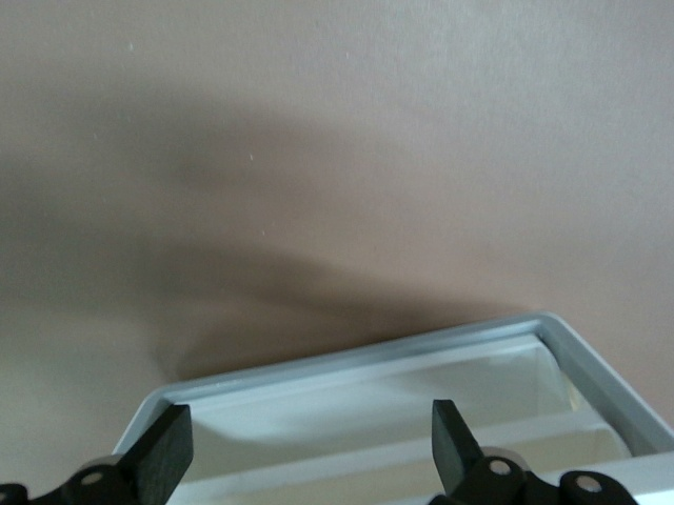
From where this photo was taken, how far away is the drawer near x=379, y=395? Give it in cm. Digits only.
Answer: 25.2
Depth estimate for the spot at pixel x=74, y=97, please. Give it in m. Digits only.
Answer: 0.211
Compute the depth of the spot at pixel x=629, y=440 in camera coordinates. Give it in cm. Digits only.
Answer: 18.0
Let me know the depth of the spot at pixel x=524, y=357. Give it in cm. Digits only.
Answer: 24.3
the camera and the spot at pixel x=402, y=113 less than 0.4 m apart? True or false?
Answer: True
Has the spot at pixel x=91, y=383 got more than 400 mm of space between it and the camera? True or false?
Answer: False
